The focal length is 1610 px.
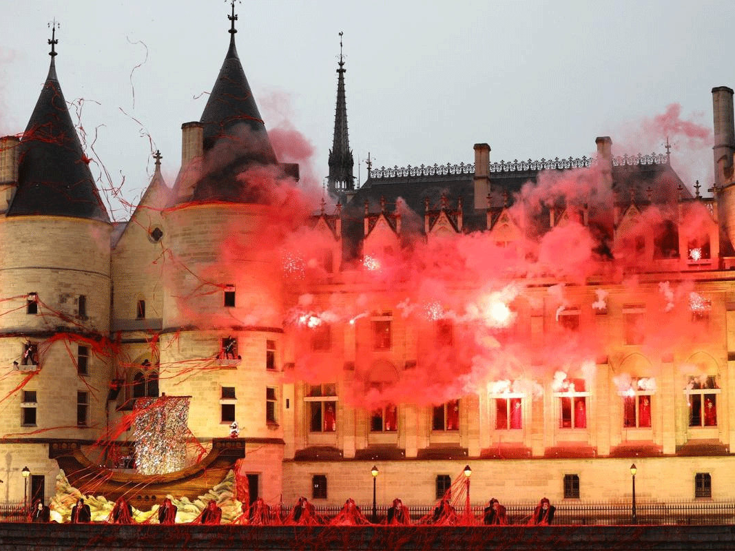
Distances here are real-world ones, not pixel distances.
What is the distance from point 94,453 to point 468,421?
55.4 feet

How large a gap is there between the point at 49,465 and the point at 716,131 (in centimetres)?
3221

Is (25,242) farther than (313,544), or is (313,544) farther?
(25,242)

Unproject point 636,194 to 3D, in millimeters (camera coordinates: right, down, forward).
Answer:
(12190, -3673, 73281)

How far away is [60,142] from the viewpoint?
240 feet

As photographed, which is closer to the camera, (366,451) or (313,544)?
(313,544)

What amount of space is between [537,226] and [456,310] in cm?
533

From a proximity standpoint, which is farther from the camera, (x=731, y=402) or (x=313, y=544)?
(x=731, y=402)

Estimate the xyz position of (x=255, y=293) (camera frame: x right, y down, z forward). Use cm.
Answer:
(-479, 78, 6922)

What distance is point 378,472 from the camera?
218ft

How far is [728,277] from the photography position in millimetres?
67427

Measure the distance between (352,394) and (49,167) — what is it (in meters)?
17.2

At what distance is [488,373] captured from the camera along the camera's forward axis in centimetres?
6923

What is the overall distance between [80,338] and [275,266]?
30.9 ft

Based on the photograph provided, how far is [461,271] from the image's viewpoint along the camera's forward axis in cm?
7010

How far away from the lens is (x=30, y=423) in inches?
2759

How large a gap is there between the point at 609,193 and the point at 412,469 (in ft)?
49.8

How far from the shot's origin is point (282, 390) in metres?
70.3

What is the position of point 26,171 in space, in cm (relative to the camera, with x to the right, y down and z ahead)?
(-1542, -469, 7282)

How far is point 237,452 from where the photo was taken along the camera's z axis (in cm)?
6343

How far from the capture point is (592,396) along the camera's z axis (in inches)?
2690
